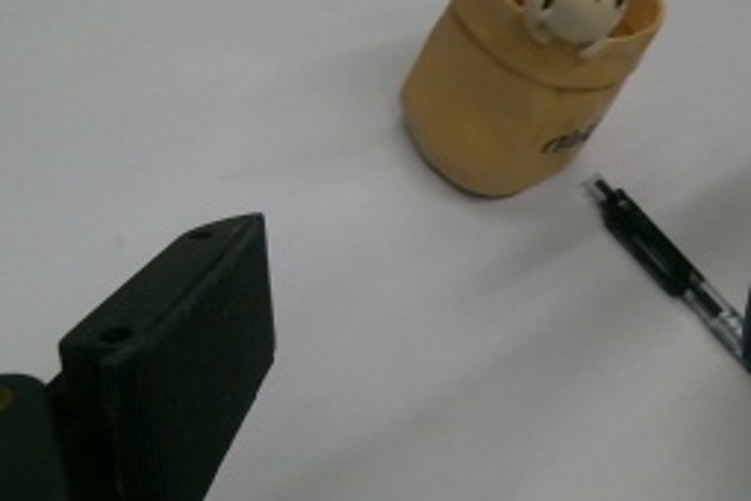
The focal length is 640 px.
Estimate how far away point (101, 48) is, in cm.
24.0
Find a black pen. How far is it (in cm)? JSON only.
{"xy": [631, 225], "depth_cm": 26.3}
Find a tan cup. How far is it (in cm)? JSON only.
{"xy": [505, 101], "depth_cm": 22.0}
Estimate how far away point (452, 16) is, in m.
0.22
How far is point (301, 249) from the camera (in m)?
0.22
